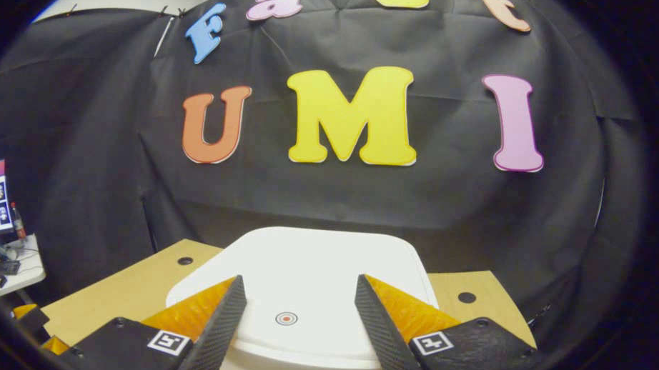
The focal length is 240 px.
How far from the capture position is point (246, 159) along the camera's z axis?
0.674 meters

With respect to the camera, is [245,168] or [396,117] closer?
[396,117]

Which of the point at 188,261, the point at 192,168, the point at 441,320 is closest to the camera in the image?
the point at 441,320

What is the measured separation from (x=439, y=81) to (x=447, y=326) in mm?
618

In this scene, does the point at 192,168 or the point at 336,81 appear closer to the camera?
the point at 336,81

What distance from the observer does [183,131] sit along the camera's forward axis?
2.398 ft

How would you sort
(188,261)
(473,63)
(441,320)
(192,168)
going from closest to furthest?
(441,320)
(473,63)
(188,261)
(192,168)

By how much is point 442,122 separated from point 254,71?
0.587 metres

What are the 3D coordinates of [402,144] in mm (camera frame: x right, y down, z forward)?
(187, -116, 552)

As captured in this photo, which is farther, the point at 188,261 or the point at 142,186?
the point at 142,186

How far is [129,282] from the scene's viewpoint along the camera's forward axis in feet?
1.359

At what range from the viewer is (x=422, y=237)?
1.859 feet

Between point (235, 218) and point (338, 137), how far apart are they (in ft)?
1.477

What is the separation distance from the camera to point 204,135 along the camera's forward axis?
27.84 inches

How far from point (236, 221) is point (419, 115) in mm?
672

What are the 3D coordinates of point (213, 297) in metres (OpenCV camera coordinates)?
(-0.064, 0.072, 0.102)

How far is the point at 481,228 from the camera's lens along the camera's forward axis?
1.695ft

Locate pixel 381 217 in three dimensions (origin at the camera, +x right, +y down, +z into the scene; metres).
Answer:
(0.139, 0.097, 0.593)

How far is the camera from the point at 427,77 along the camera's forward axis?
0.504 metres

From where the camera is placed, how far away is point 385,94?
1.779ft

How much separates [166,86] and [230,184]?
647mm

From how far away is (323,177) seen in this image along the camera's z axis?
62.0 cm

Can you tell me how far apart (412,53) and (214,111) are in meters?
0.667
